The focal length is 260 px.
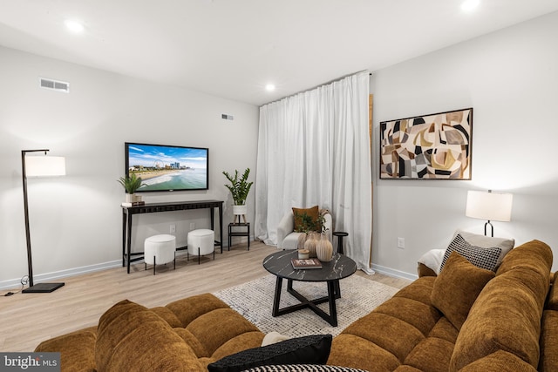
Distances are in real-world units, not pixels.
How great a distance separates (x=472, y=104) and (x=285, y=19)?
2.14 metres

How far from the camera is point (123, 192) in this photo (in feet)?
12.4

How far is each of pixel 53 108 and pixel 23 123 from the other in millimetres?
348

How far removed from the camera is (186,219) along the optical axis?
436 centimetres

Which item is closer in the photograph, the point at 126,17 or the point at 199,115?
the point at 126,17

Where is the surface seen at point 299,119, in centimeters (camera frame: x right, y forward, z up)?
(35, 445, 114)

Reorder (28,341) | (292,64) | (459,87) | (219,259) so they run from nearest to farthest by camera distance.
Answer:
(28,341) < (459,87) < (292,64) < (219,259)

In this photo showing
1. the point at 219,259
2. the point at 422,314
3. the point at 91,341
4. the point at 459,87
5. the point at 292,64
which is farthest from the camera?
the point at 219,259

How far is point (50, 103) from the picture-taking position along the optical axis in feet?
10.6

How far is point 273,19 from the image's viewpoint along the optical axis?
2.41 metres

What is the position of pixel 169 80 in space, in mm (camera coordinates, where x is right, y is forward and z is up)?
(-1657, 3928, 1598)

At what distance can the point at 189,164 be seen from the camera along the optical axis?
438 centimetres

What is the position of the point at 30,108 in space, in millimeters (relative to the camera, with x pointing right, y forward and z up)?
(-2973, 3098, 927)

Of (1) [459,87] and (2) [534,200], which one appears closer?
(2) [534,200]

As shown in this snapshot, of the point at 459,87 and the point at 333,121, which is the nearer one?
the point at 459,87

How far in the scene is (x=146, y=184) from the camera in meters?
3.96

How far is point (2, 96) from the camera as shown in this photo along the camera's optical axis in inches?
116

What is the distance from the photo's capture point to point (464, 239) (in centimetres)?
205

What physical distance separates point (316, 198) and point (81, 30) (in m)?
3.51

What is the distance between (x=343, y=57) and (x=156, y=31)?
2085 mm

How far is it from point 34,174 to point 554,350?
416 cm

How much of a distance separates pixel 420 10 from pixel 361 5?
0.54 metres

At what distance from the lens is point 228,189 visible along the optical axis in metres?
4.88
